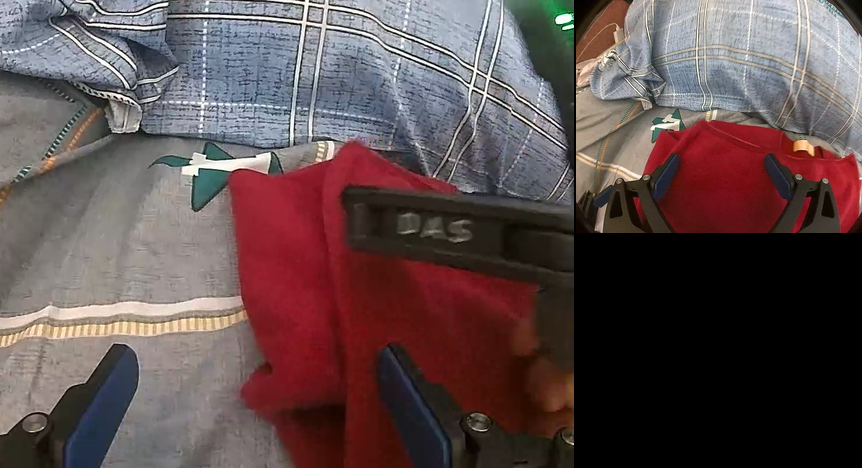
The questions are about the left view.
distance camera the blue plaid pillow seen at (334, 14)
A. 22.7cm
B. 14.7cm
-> A.
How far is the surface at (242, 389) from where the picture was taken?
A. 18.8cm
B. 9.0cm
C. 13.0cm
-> C.
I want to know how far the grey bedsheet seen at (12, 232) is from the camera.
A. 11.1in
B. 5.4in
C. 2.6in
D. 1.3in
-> B.
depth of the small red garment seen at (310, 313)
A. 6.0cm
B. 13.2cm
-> B.
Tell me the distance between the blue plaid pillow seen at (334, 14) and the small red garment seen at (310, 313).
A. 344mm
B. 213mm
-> B.
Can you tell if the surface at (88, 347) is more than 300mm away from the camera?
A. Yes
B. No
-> B.
